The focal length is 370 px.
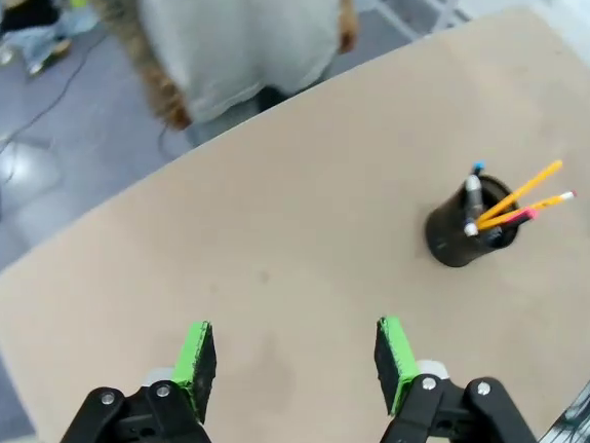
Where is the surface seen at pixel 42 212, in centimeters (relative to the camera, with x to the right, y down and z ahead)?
(-108.9, -4.9, 134.8)

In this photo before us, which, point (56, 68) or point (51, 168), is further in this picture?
point (56, 68)

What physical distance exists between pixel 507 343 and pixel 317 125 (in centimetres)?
38.1

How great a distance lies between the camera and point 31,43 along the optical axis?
1.459 meters

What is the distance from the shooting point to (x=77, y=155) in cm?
143.8

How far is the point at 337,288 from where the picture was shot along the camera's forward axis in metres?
0.421

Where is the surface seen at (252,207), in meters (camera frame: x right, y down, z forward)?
(-0.050, -0.017, 0.445)

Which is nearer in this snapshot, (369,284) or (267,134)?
(369,284)

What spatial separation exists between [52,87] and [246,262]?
1807mm

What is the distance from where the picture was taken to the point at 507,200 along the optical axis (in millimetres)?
361

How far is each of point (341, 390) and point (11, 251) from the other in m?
1.569

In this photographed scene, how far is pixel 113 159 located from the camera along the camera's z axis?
143.8cm

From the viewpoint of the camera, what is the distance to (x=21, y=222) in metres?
1.325

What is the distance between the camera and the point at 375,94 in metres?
0.506

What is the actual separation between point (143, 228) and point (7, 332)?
249 mm

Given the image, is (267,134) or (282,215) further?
(267,134)

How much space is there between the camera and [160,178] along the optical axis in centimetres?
44.9
